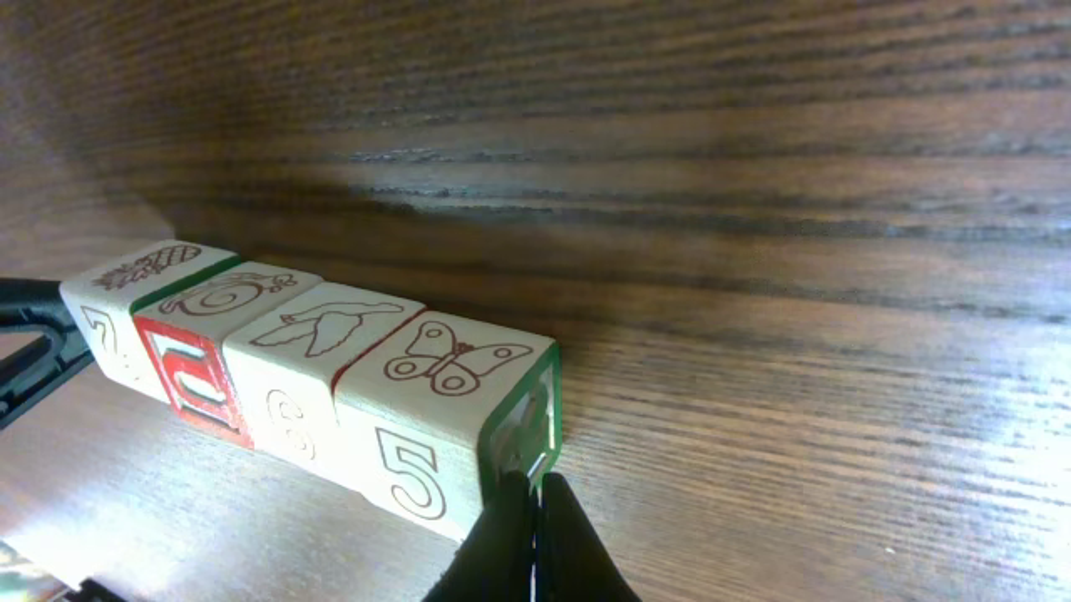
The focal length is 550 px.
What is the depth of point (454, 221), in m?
0.104
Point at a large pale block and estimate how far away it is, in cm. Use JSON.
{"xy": [109, 291], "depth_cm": 12.6}
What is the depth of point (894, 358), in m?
0.078
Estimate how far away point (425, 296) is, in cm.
11.7
